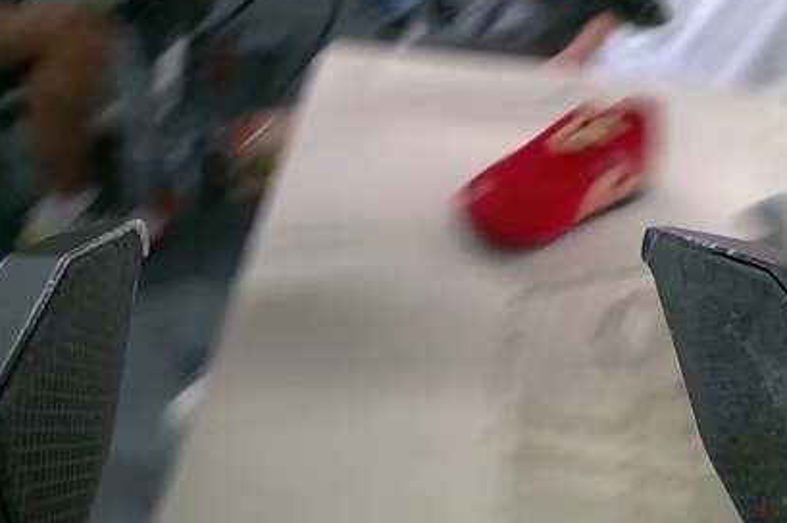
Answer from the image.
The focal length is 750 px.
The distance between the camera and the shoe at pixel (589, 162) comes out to 19 in.
